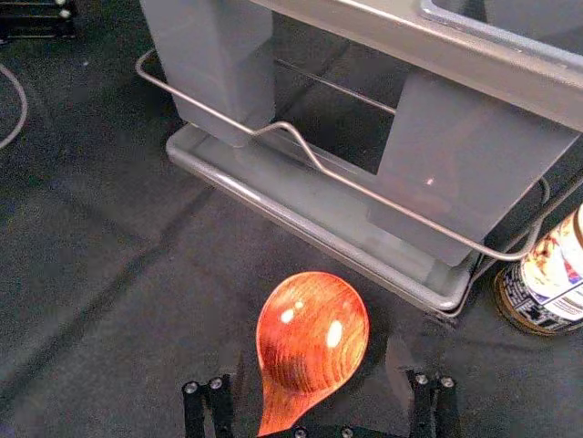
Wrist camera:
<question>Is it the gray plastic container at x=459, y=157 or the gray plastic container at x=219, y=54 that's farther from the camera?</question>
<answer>Looks like the gray plastic container at x=219, y=54.</answer>
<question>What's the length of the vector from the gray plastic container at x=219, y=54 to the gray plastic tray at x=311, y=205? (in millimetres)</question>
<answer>About 119 millimetres.</answer>
